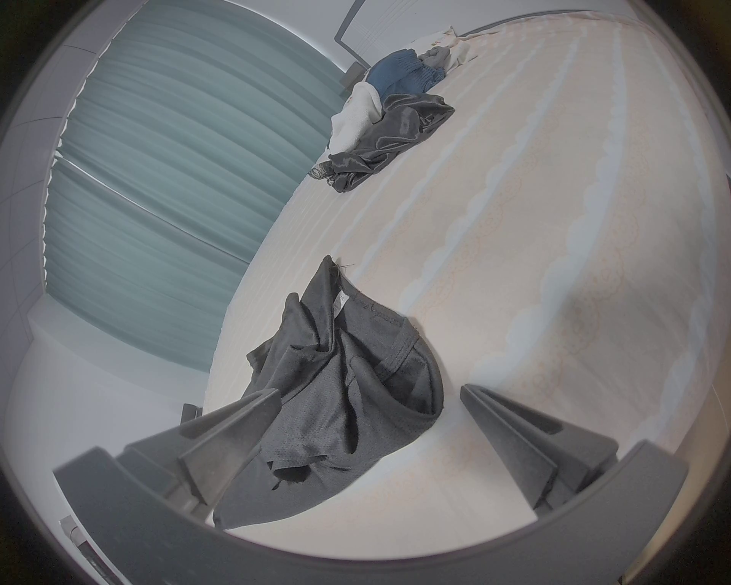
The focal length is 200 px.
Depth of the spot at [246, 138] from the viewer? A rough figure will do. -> ~104cm
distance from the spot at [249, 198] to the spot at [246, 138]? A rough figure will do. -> ~45cm
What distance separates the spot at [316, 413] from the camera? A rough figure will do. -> ~13cm
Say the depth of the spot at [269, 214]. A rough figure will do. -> ~141cm
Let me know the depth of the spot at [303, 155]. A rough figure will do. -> ~126cm
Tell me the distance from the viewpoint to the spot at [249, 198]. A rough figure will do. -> ~129cm
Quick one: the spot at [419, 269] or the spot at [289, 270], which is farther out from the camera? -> The spot at [289, 270]
